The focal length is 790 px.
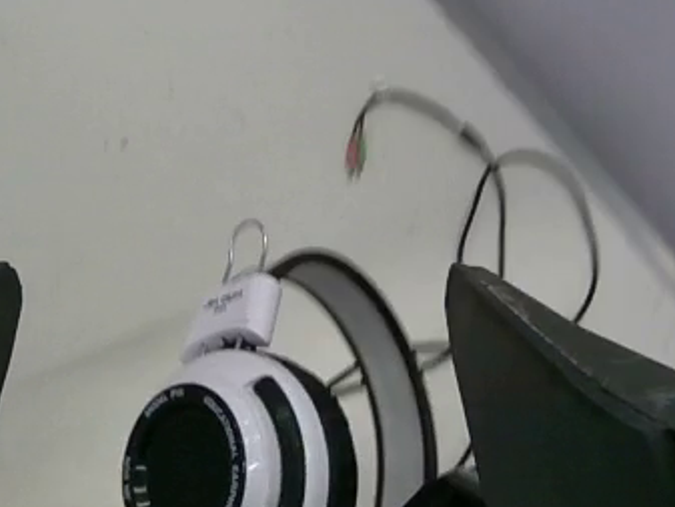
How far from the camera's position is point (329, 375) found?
2.070 feet

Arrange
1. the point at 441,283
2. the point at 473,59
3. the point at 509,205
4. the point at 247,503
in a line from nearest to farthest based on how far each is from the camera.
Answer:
the point at 247,503
the point at 441,283
the point at 509,205
the point at 473,59

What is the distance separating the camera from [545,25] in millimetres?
832

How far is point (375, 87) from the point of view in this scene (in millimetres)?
785

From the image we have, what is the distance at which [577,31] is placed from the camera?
0.80 metres

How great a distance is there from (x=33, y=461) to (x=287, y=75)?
424 mm

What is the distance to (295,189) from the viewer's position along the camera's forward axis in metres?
0.70

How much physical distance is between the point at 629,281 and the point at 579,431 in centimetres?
69.2

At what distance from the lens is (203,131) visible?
711mm

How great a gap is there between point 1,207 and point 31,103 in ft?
0.37

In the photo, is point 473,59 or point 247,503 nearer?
point 247,503

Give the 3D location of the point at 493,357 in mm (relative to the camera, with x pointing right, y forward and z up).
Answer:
(23, 123, -15)

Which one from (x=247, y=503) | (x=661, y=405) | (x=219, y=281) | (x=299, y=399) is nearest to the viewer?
(x=661, y=405)

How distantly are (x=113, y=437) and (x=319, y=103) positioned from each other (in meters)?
0.37

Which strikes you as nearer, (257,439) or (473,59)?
(257,439)

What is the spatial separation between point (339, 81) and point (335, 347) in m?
0.28

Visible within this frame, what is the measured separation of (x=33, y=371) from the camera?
22.62 inches

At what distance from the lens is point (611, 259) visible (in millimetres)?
751

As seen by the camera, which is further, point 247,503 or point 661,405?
point 247,503

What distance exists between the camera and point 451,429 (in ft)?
2.08

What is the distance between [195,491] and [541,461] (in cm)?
21.5

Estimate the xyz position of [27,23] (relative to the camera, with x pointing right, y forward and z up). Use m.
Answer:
(-0.301, 0.722, 0.223)

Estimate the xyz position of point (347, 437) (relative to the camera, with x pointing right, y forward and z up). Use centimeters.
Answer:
(0.3, 31.7, -7.2)
